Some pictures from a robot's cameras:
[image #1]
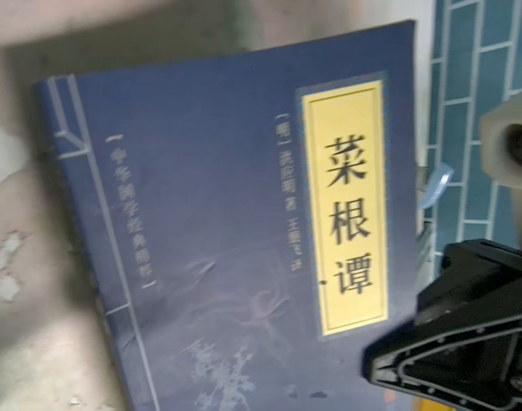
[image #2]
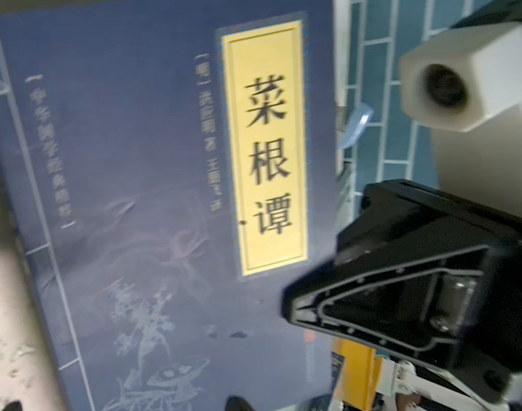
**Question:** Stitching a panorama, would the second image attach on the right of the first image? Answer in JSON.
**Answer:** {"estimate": "yes"}

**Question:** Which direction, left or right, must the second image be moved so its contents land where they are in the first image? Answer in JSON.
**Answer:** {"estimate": "right"}

